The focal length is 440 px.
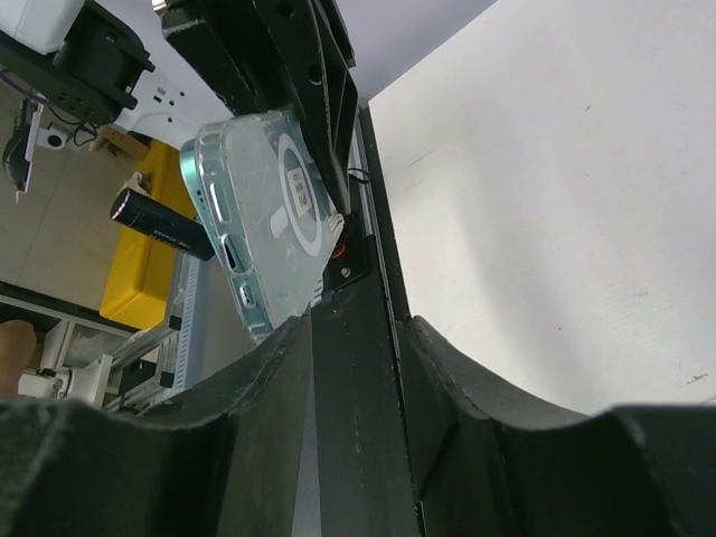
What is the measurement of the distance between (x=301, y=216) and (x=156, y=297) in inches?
86.37

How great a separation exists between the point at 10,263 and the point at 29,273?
0.283ft

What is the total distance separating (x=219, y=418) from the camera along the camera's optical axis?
64 millimetres

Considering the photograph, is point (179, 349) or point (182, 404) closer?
point (182, 404)

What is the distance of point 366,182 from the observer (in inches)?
26.54

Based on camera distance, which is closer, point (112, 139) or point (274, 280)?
point (274, 280)

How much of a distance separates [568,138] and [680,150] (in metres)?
0.110

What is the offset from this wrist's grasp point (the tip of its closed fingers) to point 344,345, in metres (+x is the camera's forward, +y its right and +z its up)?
(0.418, -0.019, -0.078)

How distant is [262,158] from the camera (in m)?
0.149

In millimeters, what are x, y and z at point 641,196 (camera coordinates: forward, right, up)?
(397, 259, 69)

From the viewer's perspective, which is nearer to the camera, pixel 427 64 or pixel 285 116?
pixel 285 116

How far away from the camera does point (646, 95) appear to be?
434 mm

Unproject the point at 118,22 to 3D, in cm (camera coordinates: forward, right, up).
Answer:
(43.0, -24.2, 24.9)

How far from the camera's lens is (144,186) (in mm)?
2475

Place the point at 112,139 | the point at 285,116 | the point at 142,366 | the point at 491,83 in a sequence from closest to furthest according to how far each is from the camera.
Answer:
the point at 285,116 < the point at 491,83 < the point at 142,366 < the point at 112,139

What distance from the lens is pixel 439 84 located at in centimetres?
66.0

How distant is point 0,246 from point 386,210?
7.304 feet

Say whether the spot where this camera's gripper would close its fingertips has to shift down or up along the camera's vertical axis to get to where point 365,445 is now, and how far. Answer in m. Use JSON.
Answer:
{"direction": "down", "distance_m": 0.176}

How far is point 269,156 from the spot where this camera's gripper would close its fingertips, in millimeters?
68

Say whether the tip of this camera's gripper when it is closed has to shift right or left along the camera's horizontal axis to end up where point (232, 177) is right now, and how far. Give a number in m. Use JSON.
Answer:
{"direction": "left", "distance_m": 0.034}

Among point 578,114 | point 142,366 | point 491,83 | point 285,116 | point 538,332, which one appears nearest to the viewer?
point 285,116

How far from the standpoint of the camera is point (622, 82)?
1.501 feet

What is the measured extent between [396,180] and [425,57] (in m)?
0.241

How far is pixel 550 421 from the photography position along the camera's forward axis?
63 mm

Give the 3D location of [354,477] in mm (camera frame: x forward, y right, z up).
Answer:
(474, -6, -225)

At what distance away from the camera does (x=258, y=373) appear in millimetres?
92

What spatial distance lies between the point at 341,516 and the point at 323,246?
14.64 inches
